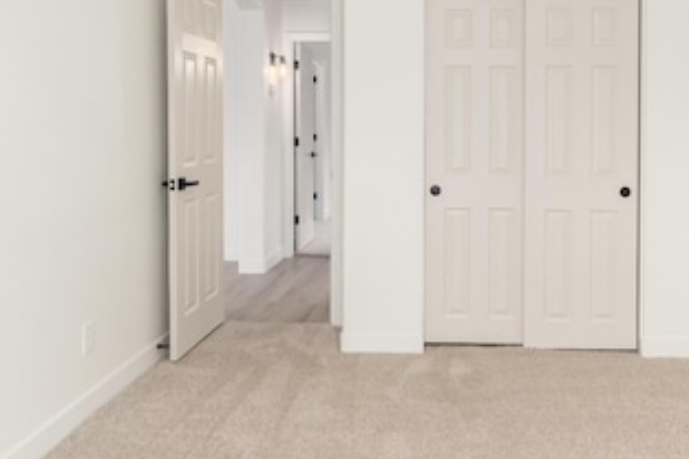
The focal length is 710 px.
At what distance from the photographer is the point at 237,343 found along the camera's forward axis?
13.7 feet

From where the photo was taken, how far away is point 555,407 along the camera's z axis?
3.20m

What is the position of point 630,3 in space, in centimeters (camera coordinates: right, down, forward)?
(156, -123, 369)

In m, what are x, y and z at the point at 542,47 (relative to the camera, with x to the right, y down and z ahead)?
(1.09, -1.00, 3.77)

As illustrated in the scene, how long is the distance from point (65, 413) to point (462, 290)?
6.90 feet

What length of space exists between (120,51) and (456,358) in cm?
230

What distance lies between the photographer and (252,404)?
325cm

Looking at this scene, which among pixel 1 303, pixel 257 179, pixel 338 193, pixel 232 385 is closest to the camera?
pixel 1 303

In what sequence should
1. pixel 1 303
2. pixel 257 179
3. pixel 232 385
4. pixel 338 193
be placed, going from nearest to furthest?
pixel 1 303, pixel 232 385, pixel 338 193, pixel 257 179

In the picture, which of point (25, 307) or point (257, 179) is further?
point (257, 179)

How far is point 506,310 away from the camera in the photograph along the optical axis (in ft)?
13.3

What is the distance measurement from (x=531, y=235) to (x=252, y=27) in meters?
3.42

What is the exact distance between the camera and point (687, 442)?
282 centimetres

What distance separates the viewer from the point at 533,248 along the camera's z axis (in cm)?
395

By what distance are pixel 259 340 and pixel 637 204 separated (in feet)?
7.43

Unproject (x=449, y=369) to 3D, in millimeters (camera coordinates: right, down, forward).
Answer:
(539, 698, 3696)

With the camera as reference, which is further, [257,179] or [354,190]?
[257,179]

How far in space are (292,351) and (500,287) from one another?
1.21 m

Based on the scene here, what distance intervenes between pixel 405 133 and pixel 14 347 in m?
2.13

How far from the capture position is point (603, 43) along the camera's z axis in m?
3.74

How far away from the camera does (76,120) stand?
116 inches

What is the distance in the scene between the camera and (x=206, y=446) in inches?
112
